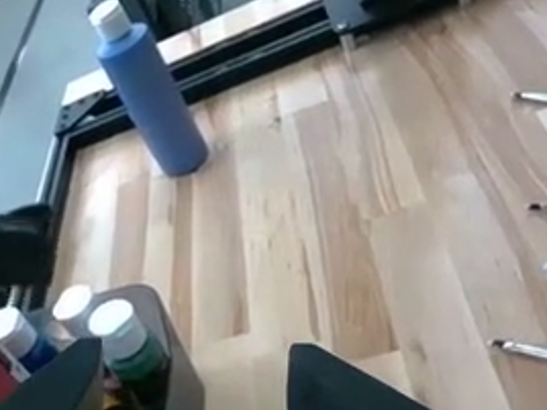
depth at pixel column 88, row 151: 72.6 cm.
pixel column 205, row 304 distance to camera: 48.7 cm.
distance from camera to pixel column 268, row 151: 60.4 cm.
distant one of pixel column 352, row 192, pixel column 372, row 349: Pixel column 352, row 192.
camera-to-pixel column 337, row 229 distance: 50.1 cm.
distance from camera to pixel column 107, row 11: 54.3 cm.
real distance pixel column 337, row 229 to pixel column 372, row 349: 11.4 cm.
